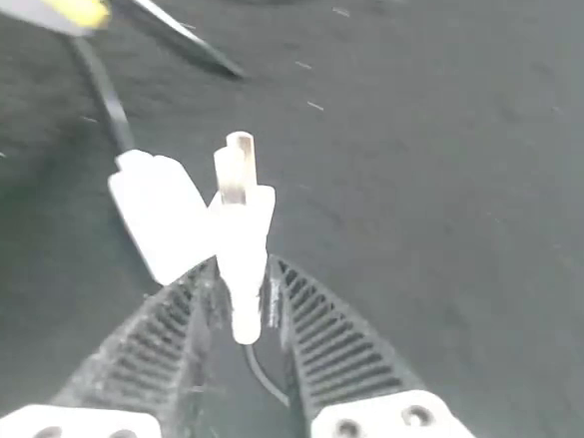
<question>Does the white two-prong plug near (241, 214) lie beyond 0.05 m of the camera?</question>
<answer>Yes</answer>
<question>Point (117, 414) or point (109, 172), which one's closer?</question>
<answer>point (117, 414)</answer>
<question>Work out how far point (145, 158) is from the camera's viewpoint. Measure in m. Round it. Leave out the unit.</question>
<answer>0.19</answer>
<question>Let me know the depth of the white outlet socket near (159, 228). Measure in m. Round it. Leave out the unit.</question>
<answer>0.19</answer>
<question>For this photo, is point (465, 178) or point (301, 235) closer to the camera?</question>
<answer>point (301, 235)</answer>
